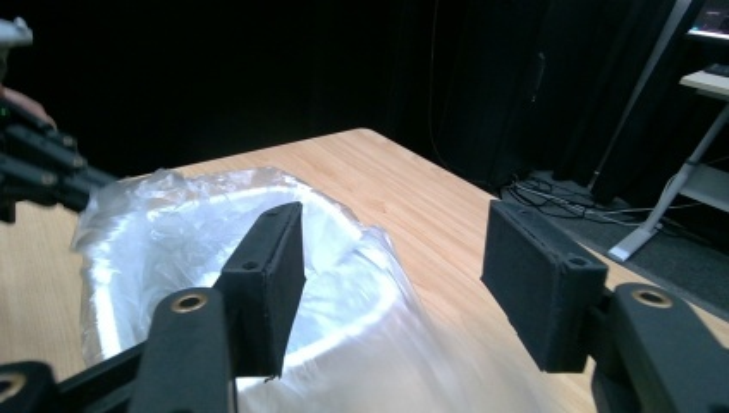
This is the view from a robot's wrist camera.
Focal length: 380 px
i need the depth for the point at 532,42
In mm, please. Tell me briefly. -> Relative to the camera, the point at 532,42 sits at a depth of 1402mm.
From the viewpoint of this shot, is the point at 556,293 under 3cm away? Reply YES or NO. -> NO.
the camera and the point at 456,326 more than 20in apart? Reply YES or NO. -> NO.
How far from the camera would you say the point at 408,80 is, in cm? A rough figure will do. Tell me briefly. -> Seen from the camera, the point at 408,80 lies at a depth of 156cm.
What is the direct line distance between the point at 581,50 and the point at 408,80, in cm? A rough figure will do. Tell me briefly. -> The direct distance between the point at 581,50 and the point at 408,80 works out to 89cm.
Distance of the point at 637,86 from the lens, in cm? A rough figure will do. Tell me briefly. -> The estimated depth of the point at 637,86 from the camera is 182cm.
